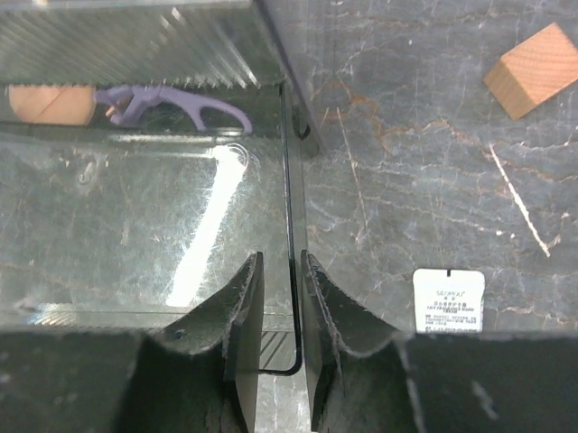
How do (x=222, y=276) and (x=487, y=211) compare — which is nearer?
(x=487, y=211)

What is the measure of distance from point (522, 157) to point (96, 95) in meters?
0.262

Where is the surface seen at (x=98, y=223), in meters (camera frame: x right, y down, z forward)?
(-0.129, 0.005, 0.262)

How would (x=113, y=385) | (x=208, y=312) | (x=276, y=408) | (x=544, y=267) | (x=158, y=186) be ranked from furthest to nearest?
(x=158, y=186) > (x=276, y=408) > (x=544, y=267) > (x=208, y=312) > (x=113, y=385)

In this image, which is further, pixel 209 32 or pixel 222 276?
pixel 222 276

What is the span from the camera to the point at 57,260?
0.875ft

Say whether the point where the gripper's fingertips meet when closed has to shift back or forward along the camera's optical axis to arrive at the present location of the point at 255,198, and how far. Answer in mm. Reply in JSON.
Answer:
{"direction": "forward", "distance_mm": 94}

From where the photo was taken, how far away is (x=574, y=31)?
0.706 ft

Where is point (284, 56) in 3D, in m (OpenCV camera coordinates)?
(-0.001, -0.048, 0.116)

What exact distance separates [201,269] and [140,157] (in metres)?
0.086

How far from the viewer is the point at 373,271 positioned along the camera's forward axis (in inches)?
9.00

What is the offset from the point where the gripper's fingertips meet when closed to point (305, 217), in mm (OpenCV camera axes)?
(13, -16, 86)

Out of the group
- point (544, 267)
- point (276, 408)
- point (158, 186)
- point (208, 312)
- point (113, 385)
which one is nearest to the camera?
point (113, 385)

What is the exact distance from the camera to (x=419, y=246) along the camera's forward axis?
22.5 cm

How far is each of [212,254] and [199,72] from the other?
0.142 meters

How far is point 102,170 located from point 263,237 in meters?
0.122

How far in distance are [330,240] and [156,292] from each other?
0.118 meters

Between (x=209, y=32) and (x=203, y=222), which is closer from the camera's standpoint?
(x=209, y=32)

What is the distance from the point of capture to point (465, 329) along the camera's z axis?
8.26 inches

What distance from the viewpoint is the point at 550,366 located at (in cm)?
3.2

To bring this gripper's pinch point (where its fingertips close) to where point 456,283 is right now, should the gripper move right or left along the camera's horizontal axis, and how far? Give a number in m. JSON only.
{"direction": "right", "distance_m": 0.096}

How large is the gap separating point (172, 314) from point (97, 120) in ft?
0.458

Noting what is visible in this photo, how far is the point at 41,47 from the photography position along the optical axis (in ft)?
0.363

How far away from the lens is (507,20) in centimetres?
22.2

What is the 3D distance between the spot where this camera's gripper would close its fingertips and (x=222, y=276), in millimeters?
105

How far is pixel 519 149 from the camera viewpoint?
218 millimetres

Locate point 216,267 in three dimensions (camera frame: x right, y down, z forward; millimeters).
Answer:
(-46, 32, 246)
